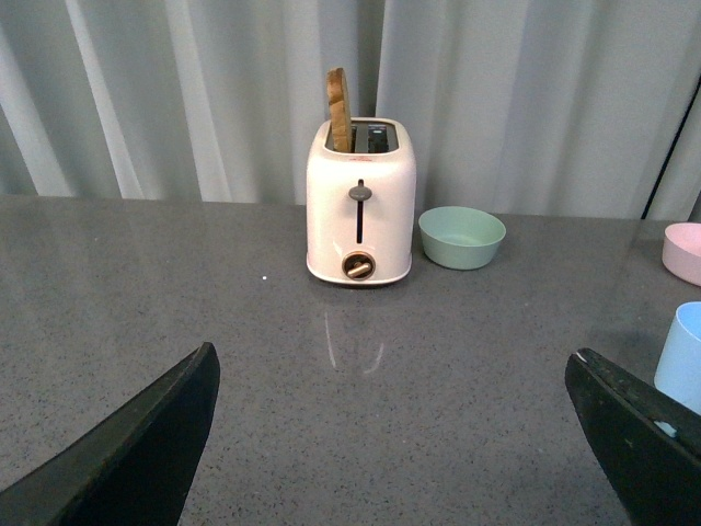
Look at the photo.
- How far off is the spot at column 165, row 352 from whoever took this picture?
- 45.4 cm
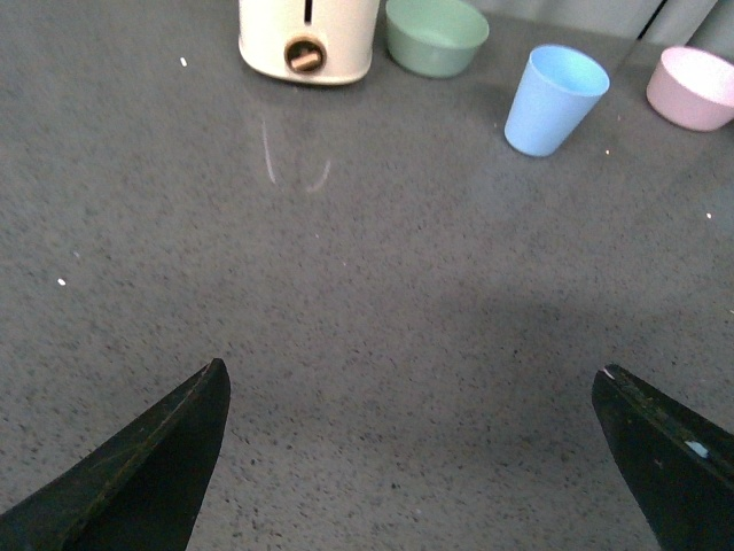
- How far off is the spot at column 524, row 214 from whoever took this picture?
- 41.7 cm
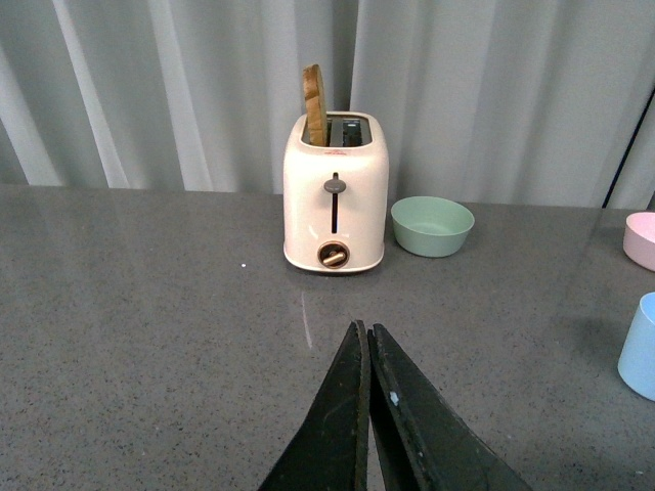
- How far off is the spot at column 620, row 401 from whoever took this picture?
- 37.9 cm
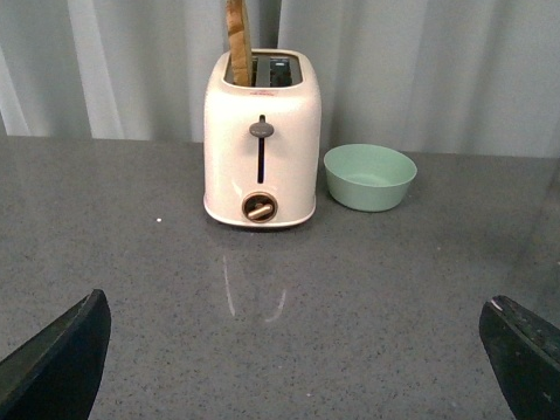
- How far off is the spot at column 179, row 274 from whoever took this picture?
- 48.4 cm
